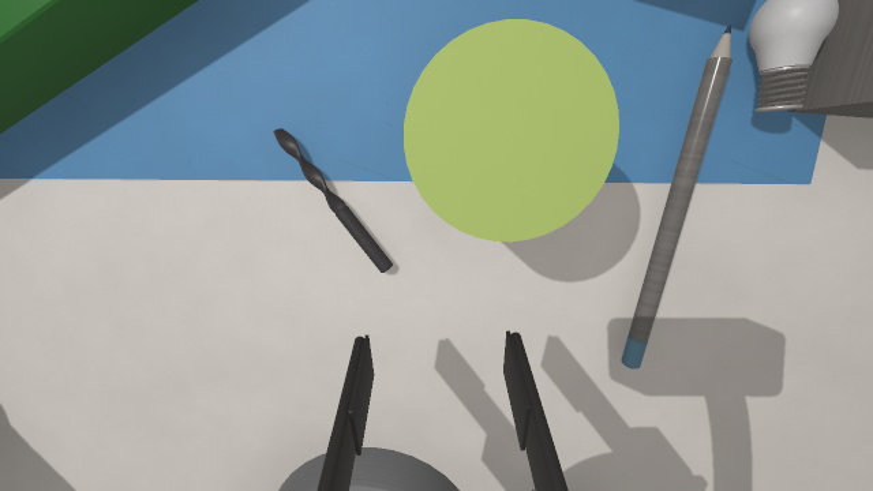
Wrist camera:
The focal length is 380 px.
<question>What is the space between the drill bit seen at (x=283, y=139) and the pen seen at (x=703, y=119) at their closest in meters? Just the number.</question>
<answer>0.110</answer>
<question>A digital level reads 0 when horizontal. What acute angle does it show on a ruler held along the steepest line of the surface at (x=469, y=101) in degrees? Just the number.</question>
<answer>0</answer>
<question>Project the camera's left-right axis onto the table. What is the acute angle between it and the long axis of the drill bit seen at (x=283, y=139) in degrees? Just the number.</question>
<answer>54</answer>
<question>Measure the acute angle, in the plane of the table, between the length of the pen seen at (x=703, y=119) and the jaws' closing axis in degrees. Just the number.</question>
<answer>81</answer>
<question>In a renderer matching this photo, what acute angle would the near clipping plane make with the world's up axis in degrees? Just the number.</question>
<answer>76</answer>
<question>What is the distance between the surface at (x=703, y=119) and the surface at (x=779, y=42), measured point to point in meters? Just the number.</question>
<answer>0.030</answer>
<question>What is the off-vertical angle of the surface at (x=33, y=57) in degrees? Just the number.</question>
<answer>0</answer>
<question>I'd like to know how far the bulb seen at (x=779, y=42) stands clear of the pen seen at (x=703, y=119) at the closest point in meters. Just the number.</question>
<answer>0.005</answer>
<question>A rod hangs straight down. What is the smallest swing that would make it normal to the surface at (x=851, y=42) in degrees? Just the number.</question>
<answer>90</answer>
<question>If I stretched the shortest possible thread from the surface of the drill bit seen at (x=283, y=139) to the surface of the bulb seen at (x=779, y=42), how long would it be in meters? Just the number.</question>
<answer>0.154</answer>
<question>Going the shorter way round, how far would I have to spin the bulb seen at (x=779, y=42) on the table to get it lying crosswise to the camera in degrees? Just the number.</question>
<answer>87</answer>
